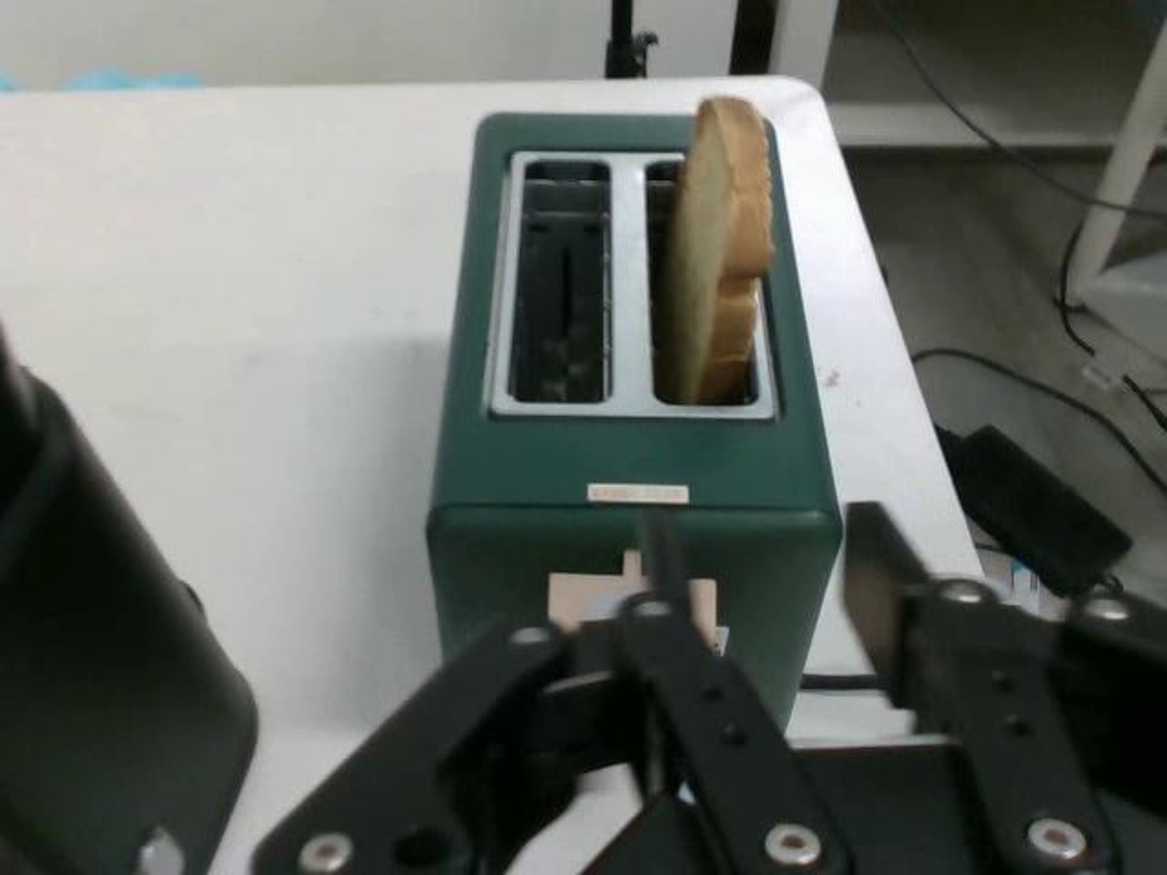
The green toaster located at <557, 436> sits 34.2 centimeters from the camera.
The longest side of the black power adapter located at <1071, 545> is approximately 22.7 centimeters.
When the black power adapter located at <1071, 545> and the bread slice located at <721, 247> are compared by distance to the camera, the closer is the bread slice.
